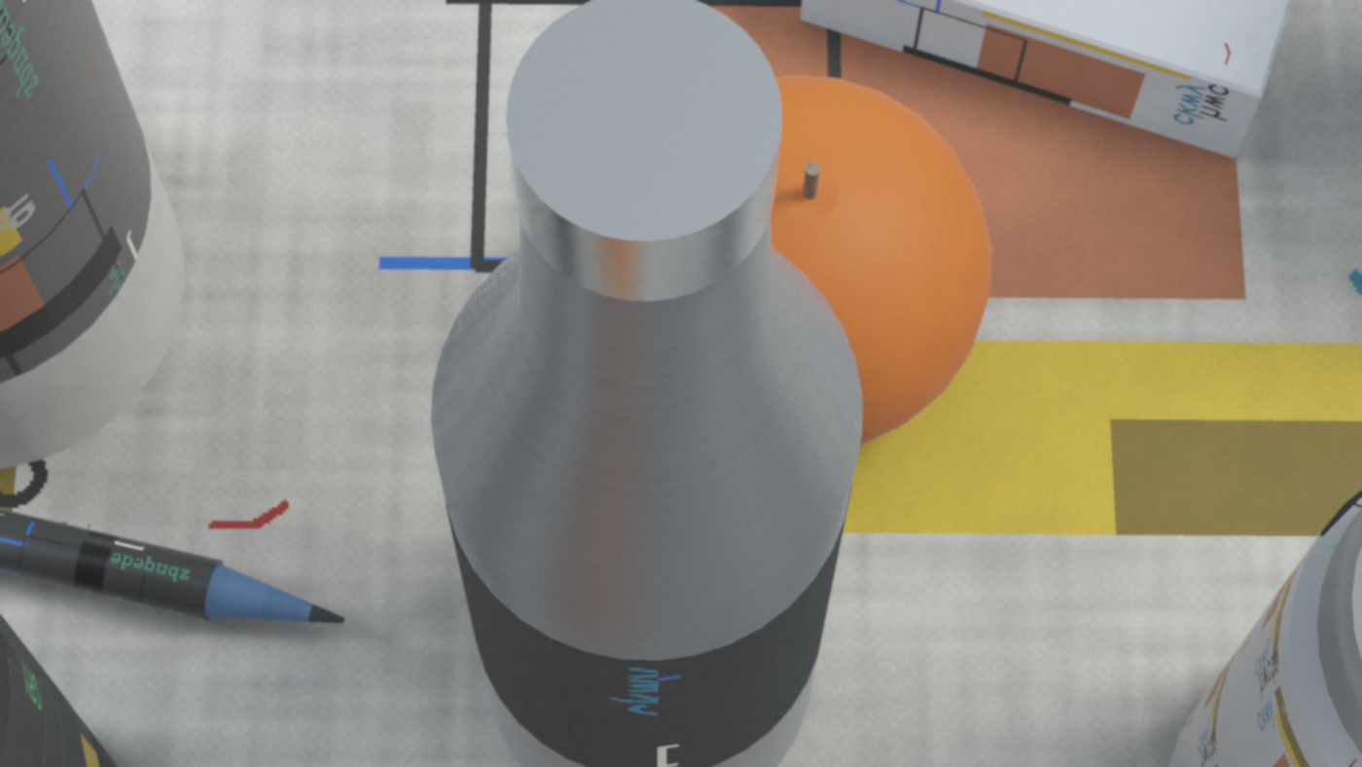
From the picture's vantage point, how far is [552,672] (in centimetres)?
43.0

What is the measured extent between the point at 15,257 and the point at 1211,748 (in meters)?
0.211

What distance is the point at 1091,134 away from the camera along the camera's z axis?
56.7 cm

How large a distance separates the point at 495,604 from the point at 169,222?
6.05 inches

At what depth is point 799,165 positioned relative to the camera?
49.5 cm

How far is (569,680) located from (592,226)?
13.7 centimetres

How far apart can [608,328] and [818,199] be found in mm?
164

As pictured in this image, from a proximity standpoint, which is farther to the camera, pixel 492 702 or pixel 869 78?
pixel 869 78

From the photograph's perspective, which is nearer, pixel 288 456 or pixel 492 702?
pixel 492 702

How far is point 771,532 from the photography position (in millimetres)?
384

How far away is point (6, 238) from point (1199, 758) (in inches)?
8.43

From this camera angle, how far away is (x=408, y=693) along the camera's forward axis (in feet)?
1.728

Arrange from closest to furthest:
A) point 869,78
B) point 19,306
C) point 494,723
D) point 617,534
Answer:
point 617,534 < point 19,306 < point 494,723 < point 869,78

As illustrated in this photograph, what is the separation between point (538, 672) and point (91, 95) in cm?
12.0

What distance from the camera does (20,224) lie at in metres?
0.461

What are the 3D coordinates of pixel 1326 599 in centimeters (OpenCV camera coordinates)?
(9.0, 3.0, 40.3)

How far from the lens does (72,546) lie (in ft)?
1.719

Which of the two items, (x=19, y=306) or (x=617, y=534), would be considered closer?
(x=617, y=534)

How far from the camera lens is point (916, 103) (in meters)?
0.569

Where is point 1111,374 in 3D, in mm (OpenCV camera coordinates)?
(82, -2, 550)

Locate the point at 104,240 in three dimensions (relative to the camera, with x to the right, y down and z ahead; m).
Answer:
(-0.099, -0.024, 0.494)

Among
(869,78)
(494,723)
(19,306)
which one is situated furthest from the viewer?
(869,78)

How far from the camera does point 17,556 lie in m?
0.524
